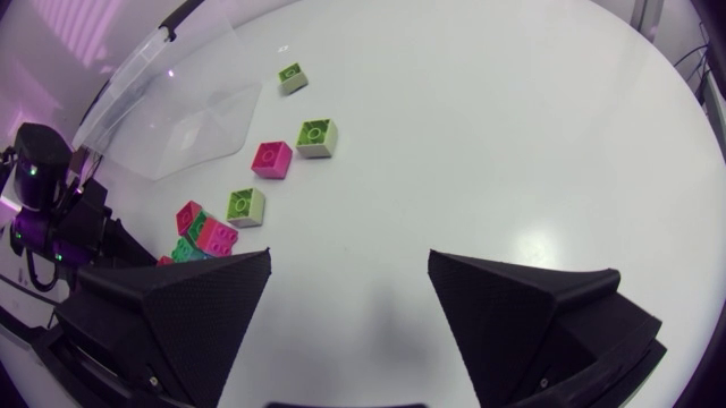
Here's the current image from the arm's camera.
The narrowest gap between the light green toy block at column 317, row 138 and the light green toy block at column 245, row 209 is 53 millimeters.
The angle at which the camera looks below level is 62°.
